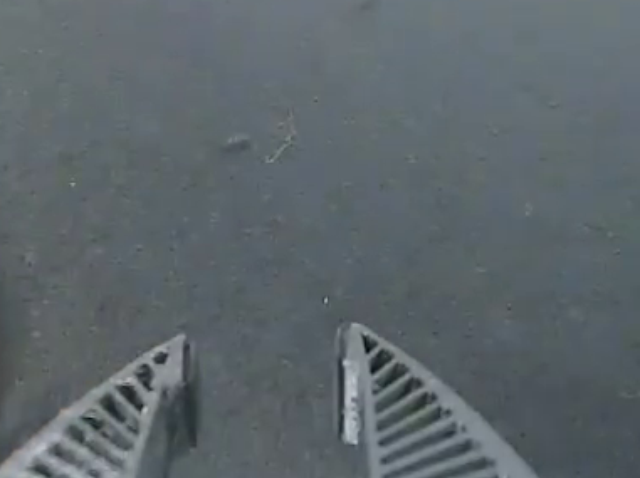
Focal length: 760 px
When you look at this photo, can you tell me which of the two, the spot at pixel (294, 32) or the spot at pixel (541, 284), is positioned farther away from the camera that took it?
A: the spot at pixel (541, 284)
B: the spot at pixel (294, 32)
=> B: the spot at pixel (294, 32)
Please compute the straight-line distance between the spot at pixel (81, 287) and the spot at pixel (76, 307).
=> 8 mm.
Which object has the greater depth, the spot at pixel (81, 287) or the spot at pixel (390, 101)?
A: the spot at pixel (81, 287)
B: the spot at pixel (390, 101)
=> B: the spot at pixel (390, 101)
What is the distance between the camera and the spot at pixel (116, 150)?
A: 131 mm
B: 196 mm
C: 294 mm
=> C: 294 mm
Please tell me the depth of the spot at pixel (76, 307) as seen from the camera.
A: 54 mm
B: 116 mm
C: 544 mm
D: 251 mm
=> D: 251 mm
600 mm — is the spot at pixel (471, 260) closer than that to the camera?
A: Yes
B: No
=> A: Yes
